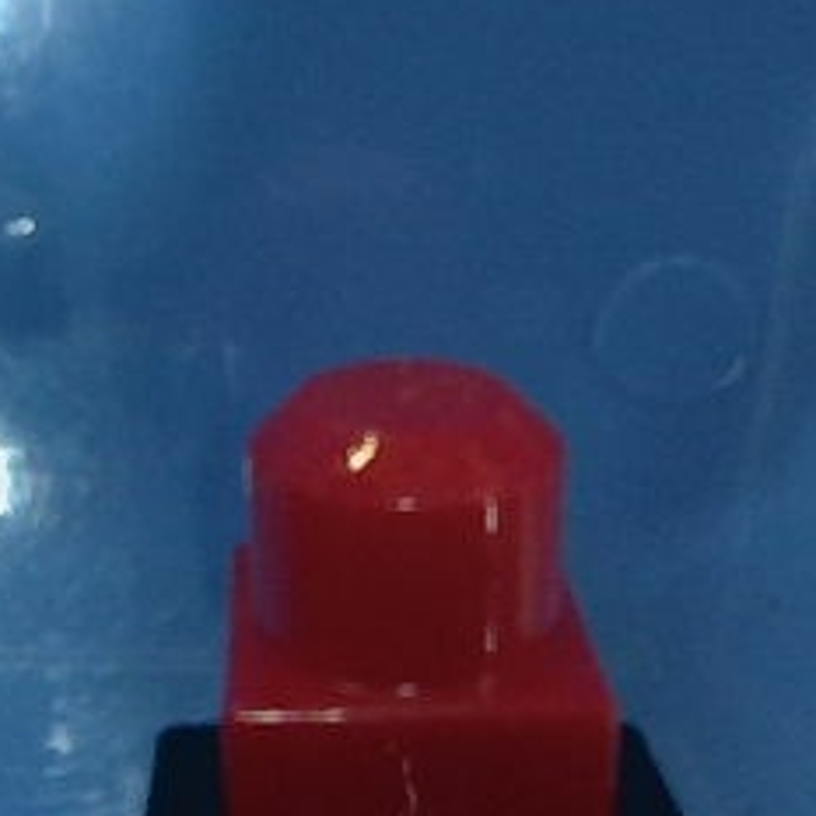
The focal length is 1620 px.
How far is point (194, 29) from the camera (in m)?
0.149
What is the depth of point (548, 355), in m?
0.163
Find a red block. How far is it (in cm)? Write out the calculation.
Pixel: (422, 723)
Edges: (225, 717), (618, 717)
Apparent size = 618 − 225 = 393 px
True size ≈ 3.1 cm
Depth = focal length × true size ÷ apparent size = 1620 × 3.1 ÷ 393 = 12.8 cm
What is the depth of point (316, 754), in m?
0.129
